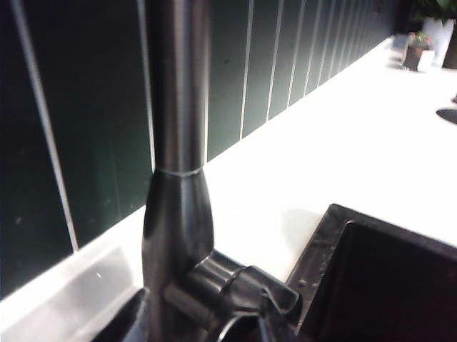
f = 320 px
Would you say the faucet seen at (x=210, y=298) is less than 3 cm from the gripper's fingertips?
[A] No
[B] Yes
A
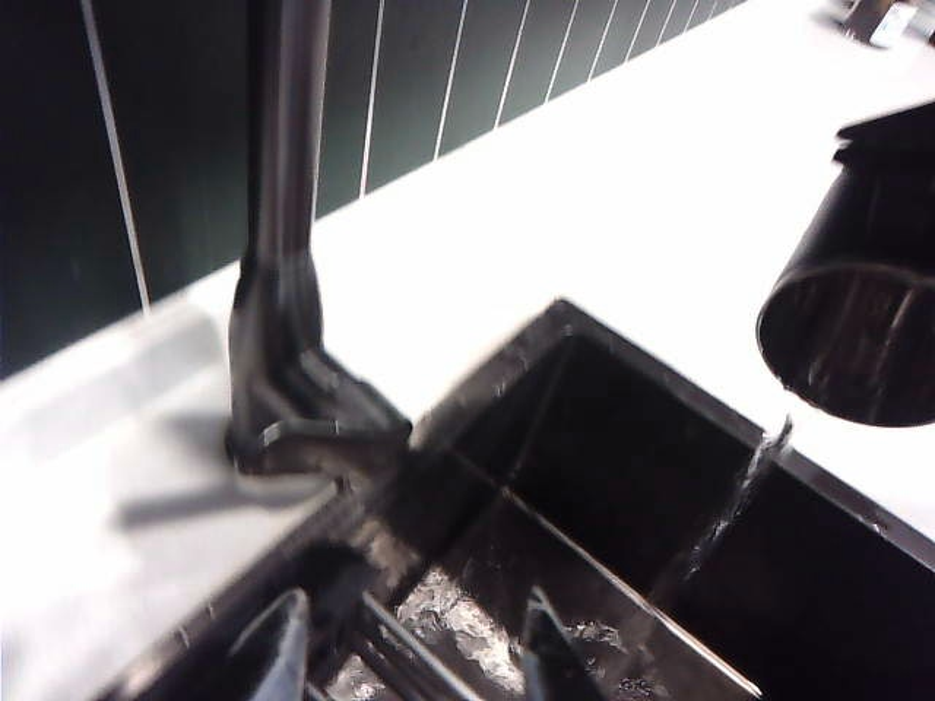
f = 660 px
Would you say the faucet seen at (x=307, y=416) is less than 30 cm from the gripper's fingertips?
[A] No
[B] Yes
B
